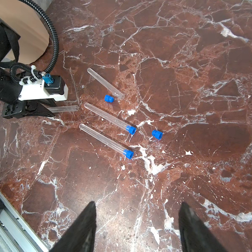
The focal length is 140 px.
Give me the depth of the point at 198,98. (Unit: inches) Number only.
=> 12.1
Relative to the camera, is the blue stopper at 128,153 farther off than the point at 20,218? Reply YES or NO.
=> NO
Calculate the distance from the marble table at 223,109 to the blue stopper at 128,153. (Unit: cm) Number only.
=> 22.0
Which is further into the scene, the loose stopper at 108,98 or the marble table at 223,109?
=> loose stopper
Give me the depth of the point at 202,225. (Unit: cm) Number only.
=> 6.9
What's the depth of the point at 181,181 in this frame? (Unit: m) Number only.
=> 0.273
